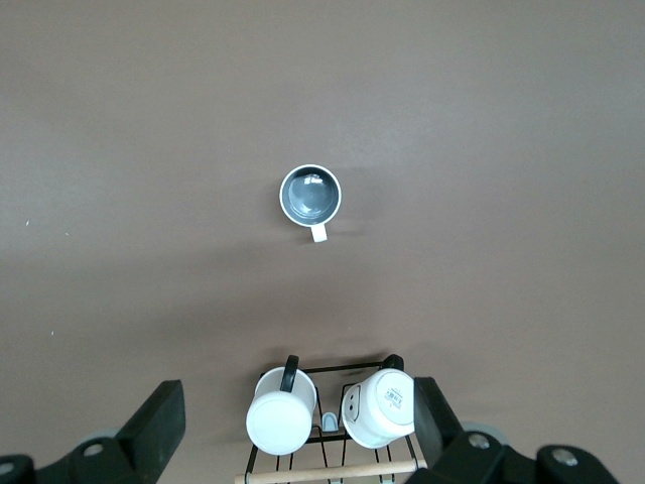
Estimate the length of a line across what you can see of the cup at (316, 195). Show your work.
True size ≈ 8.6 cm
Opposite edges: (294, 221), (334, 177)
Size in pixels = sqrt((334 - 294)^2 + (221 - 177)^2) = 59 px
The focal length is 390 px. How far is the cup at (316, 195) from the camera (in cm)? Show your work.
Distance from the camera = focal length * true size / size in pixels = 390 * 8.6 / 59 = 56.8 cm
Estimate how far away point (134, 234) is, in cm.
62.6
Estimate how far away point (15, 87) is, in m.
0.589
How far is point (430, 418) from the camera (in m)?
0.123
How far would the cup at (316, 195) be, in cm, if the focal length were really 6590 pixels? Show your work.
Distance from the camera = focal length * true size / size in pixels = 6590 * 8.6 / 59 = 960.6 cm
